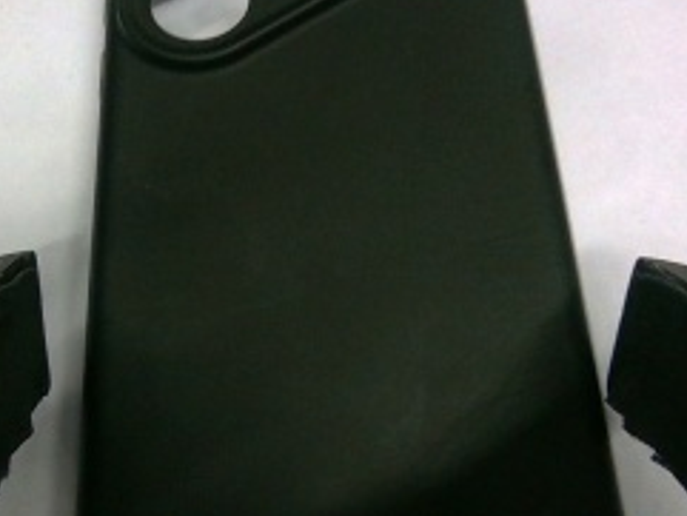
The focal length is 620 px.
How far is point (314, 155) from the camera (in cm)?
9.6
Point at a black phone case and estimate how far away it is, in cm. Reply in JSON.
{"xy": [343, 429], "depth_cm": 8.6}
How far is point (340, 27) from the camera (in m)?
0.102
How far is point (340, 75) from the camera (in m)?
0.100
